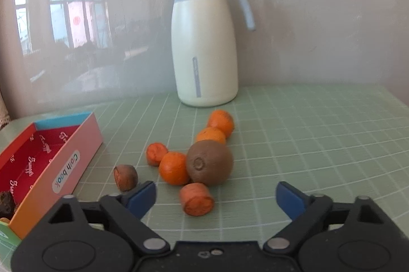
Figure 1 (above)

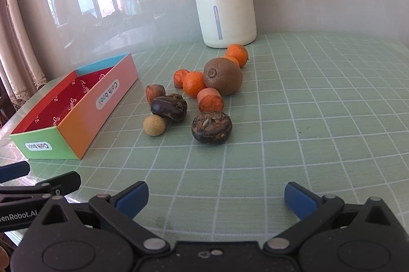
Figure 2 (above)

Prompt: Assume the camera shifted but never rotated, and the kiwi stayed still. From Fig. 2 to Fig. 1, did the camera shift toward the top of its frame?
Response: yes

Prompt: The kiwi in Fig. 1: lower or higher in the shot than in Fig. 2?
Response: lower

